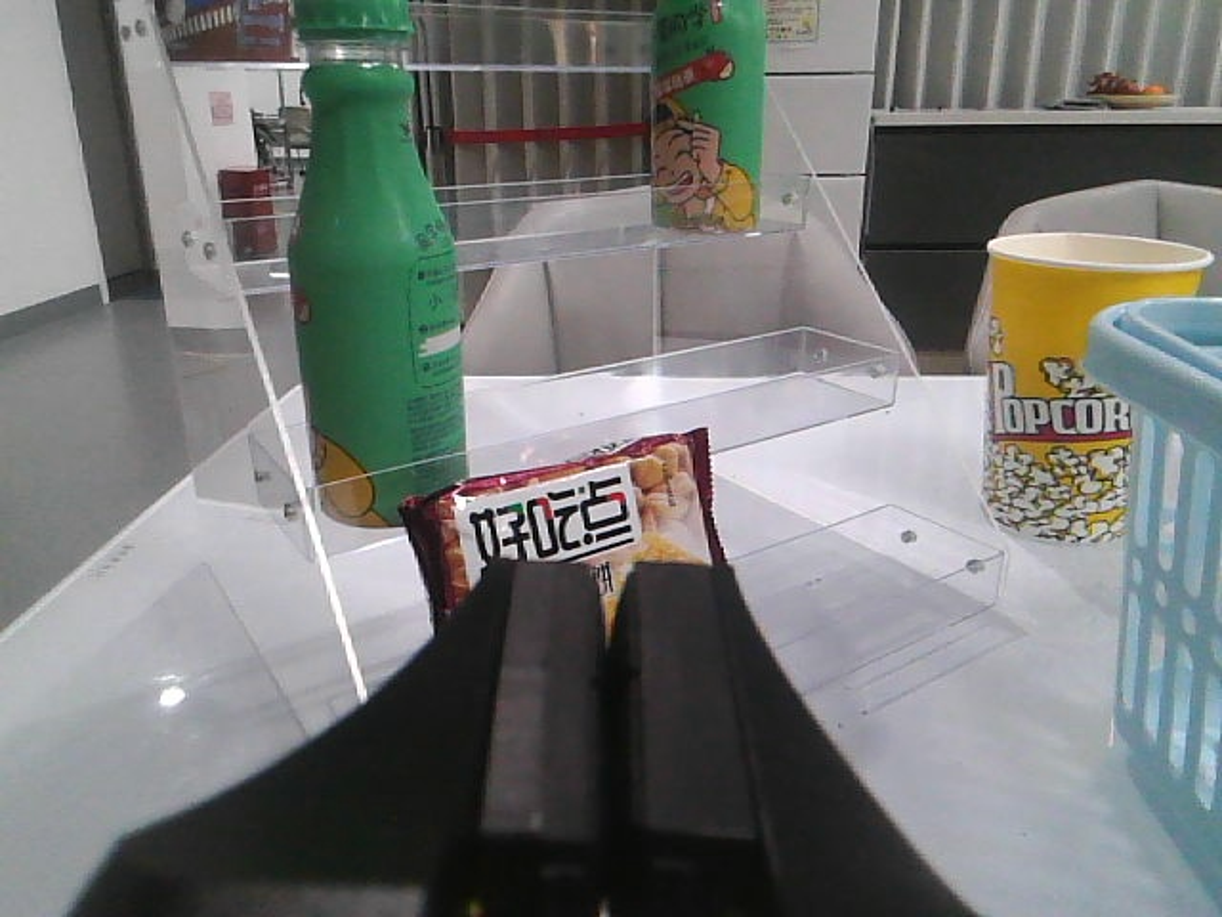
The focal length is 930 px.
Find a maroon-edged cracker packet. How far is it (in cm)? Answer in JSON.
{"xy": [573, 526], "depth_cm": 37.3}
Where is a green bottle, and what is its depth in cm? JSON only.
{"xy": [373, 289], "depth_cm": 35.3}
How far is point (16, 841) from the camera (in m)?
0.36
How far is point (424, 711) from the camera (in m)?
0.08
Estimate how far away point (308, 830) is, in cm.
6.4
